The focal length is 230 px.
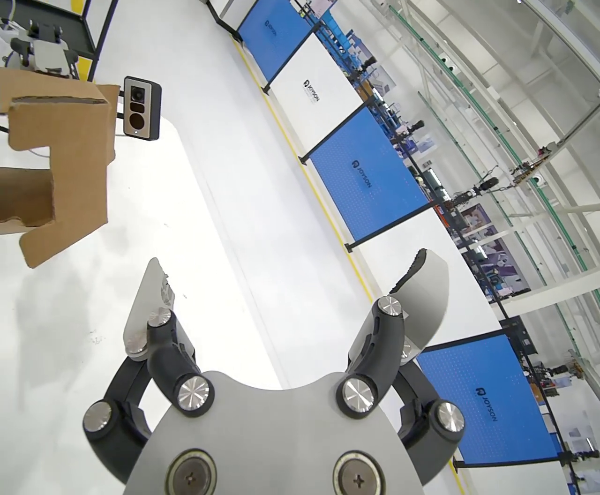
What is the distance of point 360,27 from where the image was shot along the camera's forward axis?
13.520 feet

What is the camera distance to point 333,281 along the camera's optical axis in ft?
7.223

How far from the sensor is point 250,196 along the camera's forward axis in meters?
1.904

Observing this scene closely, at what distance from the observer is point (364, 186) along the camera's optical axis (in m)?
2.640

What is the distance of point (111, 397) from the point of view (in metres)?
0.072

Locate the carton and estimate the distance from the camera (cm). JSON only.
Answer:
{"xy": [61, 154], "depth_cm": 11.4}

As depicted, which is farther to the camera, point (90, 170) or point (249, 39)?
point (249, 39)

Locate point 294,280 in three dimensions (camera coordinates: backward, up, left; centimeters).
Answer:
(-180.9, -30.2, -3.5)

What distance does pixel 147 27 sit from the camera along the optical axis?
76.97 inches

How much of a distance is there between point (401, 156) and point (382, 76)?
2.858 metres

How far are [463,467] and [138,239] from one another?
362.6cm

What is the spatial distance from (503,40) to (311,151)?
3883 millimetres

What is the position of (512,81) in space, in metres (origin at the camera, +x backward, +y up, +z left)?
(-3.434, 2.704, -3.784)

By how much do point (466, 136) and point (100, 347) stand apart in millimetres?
5406

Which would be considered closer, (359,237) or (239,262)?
(239,262)

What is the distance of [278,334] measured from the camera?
147.0cm

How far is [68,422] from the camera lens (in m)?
0.282

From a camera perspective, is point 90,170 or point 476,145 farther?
point 476,145
